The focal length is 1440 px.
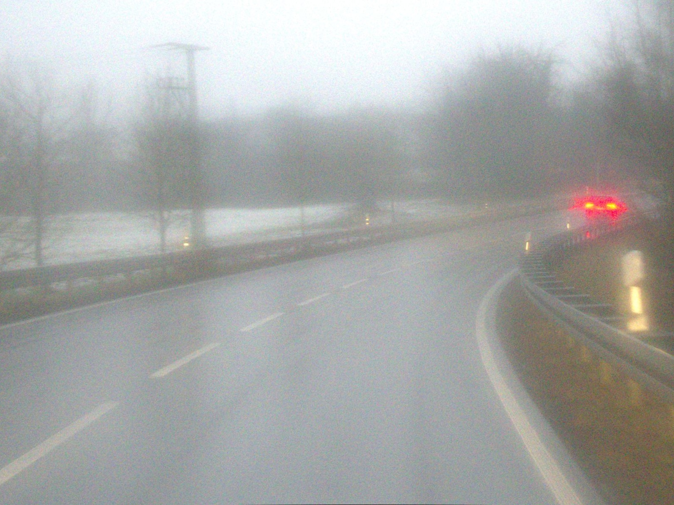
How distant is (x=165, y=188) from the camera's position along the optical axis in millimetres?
50124

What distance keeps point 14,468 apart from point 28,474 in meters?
0.10

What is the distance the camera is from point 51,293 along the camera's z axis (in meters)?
25.1

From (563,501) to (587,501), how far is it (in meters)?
0.21

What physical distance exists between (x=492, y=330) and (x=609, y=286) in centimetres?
1140

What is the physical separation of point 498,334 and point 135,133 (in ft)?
102

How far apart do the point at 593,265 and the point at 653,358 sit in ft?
2.47

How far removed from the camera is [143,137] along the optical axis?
163 feet

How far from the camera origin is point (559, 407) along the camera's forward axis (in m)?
12.5

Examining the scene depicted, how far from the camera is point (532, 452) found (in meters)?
10.3

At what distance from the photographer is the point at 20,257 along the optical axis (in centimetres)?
3590

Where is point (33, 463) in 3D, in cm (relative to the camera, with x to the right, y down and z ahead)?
(-189, 131, 903)

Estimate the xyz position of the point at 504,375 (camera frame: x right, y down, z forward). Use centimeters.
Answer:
(175, 128, 1506)

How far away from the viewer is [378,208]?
2303 inches

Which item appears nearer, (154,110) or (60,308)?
(60,308)

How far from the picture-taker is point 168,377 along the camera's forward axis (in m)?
14.5

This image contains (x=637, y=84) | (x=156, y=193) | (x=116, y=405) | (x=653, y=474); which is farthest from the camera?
(x=156, y=193)

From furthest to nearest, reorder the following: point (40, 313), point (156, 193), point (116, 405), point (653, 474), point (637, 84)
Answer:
point (156, 193) > point (637, 84) > point (40, 313) > point (116, 405) > point (653, 474)

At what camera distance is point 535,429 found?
36.2 feet

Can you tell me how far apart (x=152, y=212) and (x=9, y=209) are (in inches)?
550

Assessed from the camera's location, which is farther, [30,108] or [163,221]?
[163,221]

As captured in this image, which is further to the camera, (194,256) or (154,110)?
(154,110)

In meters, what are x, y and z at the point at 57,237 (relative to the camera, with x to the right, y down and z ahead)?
(-6.97, -0.36, 36.15)
